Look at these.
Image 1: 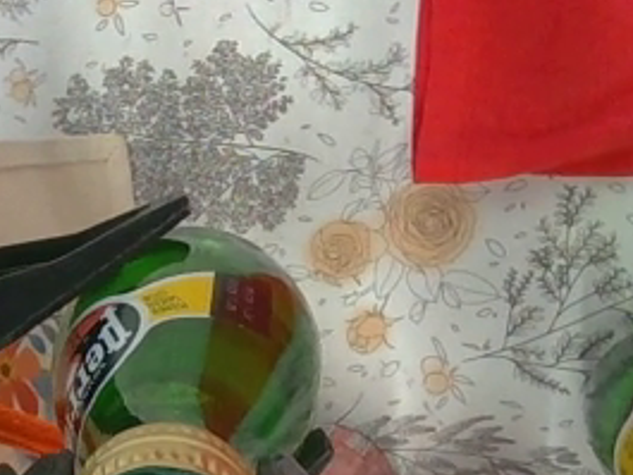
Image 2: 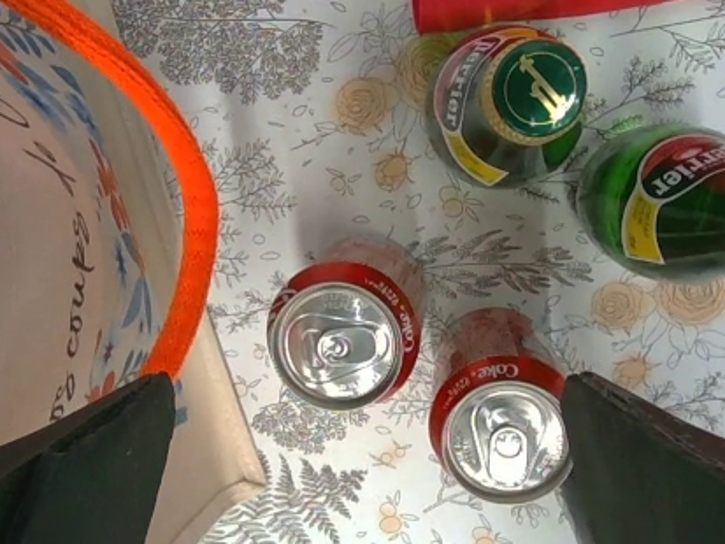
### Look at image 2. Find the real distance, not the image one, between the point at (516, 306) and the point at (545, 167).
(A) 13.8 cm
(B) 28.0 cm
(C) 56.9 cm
A

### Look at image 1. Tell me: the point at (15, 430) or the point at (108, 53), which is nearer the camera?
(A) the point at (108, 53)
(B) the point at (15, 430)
B

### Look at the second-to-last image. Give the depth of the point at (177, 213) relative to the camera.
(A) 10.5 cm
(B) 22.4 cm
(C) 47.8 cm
B

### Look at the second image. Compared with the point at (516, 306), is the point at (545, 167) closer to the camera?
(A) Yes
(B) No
A

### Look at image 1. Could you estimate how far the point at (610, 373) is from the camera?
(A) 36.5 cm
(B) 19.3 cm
A

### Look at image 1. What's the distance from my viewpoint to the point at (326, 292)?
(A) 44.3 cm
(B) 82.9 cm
A

